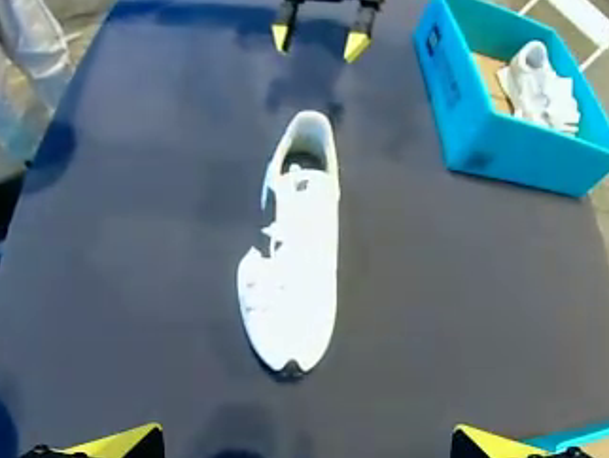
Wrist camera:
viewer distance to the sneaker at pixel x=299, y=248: 0.411 m.
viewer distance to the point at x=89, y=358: 0.396 m.
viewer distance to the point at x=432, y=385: 0.436 m.
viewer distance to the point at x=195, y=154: 0.544 m.
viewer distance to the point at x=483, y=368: 0.454 m.
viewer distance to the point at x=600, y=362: 0.480 m.
